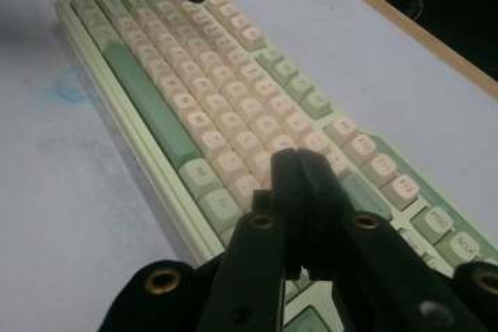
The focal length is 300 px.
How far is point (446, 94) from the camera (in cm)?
34.0
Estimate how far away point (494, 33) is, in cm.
140.3
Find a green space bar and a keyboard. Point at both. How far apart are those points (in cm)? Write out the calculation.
Green space bar: pixel (180, 148), depth ≈ 17.8 cm
Keyboard: pixel (215, 101), depth ≈ 20.4 cm
Gap across the image ≈ 3.7 cm
Depth gap = 20.4 - 17.8 = 2.6 cm
Straight-line distance = √(gap across the image² + depth gap²) = √(3.7² + 2.6²) = 4.5 cm
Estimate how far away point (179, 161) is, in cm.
17.5
